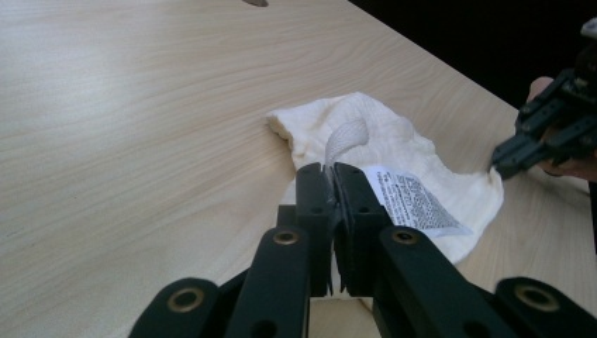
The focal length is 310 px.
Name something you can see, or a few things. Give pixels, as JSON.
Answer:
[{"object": "label", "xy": [411, 197]}, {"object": "cloth", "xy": [345, 137]}]

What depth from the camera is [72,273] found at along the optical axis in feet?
0.47

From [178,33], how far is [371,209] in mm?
316

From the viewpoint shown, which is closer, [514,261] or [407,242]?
[407,242]

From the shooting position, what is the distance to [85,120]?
0.20m

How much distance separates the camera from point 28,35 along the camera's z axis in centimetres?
24.1

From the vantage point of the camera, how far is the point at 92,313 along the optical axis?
136mm

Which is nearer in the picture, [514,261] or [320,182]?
[320,182]

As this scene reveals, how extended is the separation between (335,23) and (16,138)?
44.6 centimetres

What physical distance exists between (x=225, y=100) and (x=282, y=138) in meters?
0.06

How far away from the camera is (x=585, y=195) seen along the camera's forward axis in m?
0.38

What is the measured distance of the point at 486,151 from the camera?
1.208 ft

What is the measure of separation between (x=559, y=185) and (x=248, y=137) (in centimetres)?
38.6

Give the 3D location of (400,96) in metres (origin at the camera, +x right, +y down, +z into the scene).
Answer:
(0.131, -0.094, 0.393)

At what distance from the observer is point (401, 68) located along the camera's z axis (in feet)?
1.51

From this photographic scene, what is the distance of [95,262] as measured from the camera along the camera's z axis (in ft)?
0.49

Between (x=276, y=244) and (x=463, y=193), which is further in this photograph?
(x=463, y=193)

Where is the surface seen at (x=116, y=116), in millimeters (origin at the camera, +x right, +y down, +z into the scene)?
(-129, -38, 215)
